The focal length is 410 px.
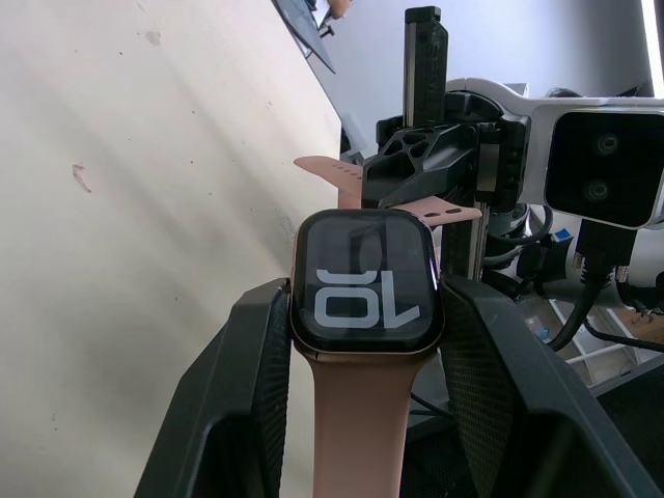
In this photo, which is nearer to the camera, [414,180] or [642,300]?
[414,180]

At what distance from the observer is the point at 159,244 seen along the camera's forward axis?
0.561 feet

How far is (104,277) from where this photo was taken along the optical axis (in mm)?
140

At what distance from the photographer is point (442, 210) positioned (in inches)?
4.74

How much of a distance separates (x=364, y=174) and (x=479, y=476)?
9.5 centimetres

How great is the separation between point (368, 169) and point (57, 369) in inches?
4.39

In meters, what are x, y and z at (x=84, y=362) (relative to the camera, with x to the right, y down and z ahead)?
(-0.074, 0.034, 0.122)

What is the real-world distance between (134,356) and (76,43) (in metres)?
0.14

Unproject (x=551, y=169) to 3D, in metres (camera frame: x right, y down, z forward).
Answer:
(0.092, -0.033, 0.169)

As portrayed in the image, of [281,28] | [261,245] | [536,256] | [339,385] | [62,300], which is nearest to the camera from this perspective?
[339,385]

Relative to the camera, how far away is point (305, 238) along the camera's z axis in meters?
0.10

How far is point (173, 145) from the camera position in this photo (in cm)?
21.1

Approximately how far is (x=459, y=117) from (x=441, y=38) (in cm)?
3.3

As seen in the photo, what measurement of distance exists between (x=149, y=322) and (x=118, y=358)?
0.065 feet

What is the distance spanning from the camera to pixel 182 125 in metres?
0.23

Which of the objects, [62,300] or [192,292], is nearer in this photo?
[62,300]

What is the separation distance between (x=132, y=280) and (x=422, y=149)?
113mm

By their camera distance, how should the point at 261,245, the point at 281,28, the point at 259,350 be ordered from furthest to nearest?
the point at 281,28 → the point at 261,245 → the point at 259,350

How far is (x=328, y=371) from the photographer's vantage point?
90 millimetres

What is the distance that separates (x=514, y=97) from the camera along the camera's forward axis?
0.17 meters

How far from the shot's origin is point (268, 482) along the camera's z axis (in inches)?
2.57

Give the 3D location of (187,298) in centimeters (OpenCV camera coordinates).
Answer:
(-6.1, 2.1, 17.3)
